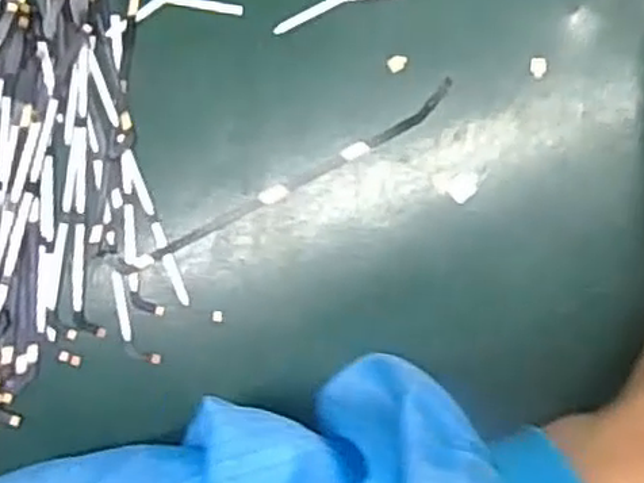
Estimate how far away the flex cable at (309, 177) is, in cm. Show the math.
Edge pixels: (127, 274), (448, 94)
Real size ≈ 13.6 cm
Apparent size = sqrt((448 - 127)^2 + (274 - 94)^2) = 368 px
Focal length ≈ 870 px
Depth = focal length * real size / apparent size = 870 * 13.6 / 368 = 32.2 cm
